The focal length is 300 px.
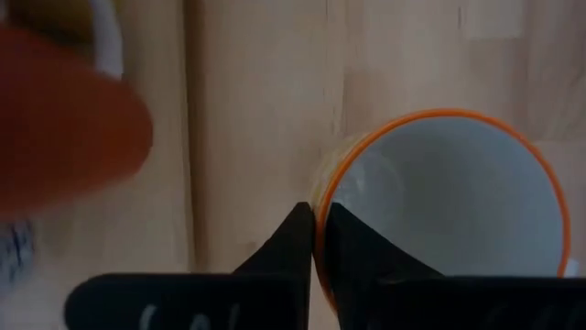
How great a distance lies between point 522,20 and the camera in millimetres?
221

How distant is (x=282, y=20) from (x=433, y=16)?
11.5 cm

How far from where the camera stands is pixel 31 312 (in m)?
0.20

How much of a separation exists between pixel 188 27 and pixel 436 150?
0.21 meters

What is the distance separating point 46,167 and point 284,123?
0.15 m

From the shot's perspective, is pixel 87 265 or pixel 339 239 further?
pixel 87 265

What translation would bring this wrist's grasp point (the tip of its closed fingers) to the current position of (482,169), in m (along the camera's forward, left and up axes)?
(0.001, -0.060, 0.019)

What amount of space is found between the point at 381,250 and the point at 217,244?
198mm

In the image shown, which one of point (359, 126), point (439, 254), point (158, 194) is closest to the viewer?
point (439, 254)

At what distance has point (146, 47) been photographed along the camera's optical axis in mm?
190

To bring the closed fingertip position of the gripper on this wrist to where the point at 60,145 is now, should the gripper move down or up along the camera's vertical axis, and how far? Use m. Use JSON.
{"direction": "up", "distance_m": 0.028}

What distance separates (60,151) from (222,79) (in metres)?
0.14

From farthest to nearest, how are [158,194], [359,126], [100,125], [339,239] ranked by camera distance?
[359,126] > [158,194] > [100,125] > [339,239]

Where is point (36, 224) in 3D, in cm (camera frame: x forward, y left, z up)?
(20.0, 17.7, -3.8)

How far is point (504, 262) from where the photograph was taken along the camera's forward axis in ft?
0.34

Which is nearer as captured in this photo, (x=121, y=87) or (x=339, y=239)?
(x=339, y=239)

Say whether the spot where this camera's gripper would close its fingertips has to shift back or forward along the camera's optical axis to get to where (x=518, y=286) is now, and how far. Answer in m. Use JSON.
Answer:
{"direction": "back", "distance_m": 0.075}

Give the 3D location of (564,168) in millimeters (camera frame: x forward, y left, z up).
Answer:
(226, -208, 0)

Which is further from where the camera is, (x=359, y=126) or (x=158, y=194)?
(x=359, y=126)

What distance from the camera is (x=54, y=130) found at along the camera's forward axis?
0.12m

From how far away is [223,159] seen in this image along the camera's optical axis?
238 millimetres

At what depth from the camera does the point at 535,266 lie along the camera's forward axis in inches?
3.75

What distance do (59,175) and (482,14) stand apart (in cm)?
28.6

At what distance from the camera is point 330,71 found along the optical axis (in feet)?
0.75

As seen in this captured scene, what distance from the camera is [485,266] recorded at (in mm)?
107

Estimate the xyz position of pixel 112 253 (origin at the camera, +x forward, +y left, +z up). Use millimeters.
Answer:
(199, 124, -58)

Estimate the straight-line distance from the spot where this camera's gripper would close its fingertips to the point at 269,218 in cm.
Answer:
13.5
